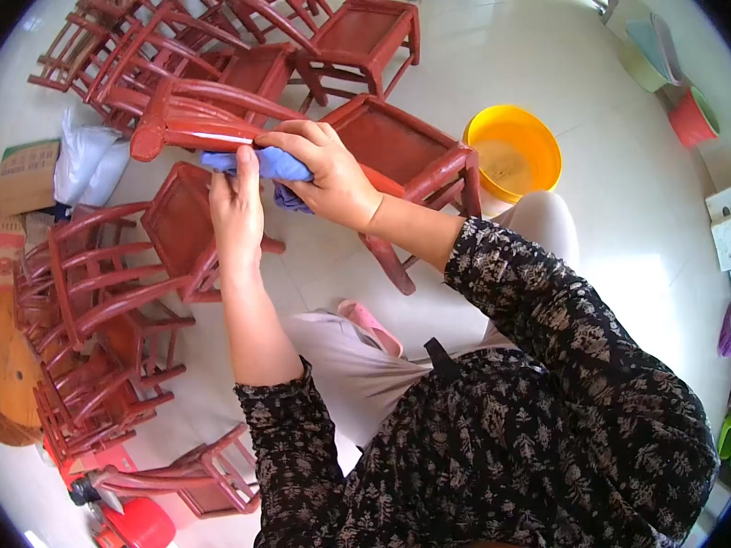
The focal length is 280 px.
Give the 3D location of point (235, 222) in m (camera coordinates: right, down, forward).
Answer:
(-0.121, -0.048, 0.239)

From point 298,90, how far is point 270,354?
0.960 m

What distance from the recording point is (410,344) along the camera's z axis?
2.837ft

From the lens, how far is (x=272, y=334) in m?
0.288

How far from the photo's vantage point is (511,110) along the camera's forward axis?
0.549 meters

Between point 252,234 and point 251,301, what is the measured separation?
0.067 metres

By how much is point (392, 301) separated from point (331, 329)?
1.344ft

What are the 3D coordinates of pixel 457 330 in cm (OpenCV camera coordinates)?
(28.3, 17.4, 81.8)

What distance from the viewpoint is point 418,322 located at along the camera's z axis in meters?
0.858

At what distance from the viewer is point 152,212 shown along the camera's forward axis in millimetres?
710

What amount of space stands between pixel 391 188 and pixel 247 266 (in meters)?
0.249

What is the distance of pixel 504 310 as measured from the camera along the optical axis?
270 mm

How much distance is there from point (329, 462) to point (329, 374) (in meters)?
0.152

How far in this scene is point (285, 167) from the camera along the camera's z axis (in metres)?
0.242

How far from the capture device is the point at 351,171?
26.9 cm

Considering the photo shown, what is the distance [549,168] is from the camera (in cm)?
62.4

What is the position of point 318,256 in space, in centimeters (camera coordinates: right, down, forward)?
(-15.4, -5.9, 91.9)
